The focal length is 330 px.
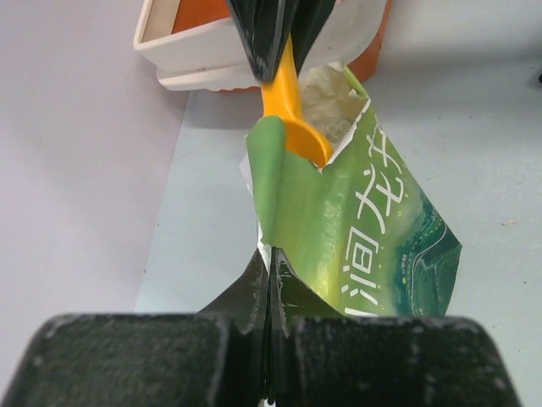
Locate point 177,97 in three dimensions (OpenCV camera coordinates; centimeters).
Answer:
(-19.3, -21.8, 65.8)

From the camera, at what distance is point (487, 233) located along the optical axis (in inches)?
13.06

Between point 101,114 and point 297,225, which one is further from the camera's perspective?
point 101,114

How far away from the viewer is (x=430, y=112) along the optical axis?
0.388m

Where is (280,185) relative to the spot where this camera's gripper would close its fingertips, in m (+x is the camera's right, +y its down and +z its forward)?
(0.005, -0.028, 0.007)

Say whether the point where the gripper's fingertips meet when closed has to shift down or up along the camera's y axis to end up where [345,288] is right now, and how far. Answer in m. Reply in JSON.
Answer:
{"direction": "down", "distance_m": 0.031}

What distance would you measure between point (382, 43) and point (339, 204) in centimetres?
34.5

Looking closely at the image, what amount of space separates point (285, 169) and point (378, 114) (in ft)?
1.021

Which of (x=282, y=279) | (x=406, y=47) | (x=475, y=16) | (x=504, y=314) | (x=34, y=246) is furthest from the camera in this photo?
(x=34, y=246)

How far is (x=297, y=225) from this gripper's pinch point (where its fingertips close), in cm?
2.5

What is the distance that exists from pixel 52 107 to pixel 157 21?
21.0 centimetres

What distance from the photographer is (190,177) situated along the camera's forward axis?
24.73 inches

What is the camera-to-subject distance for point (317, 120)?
9.43 inches

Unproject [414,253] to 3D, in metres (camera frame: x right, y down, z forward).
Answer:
(0.109, 0.036, 0.255)

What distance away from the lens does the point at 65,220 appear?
0.529 meters

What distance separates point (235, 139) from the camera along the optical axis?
0.577m

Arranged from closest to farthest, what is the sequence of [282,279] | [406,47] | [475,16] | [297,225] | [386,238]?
[282,279]
[297,225]
[386,238]
[475,16]
[406,47]

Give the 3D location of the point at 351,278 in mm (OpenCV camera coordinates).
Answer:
(47, 44, 201)

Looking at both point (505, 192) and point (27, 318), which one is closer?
point (505, 192)

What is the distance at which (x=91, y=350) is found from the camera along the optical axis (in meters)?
0.032

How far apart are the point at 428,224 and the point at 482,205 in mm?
116

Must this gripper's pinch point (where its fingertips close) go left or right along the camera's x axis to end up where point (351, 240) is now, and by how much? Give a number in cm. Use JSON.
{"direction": "right", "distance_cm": 5.0}

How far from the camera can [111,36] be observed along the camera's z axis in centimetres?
54.0

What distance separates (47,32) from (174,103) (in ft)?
0.753

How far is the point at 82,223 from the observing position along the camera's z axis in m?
0.550

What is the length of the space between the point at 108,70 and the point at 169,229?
293 millimetres

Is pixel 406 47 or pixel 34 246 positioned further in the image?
pixel 34 246
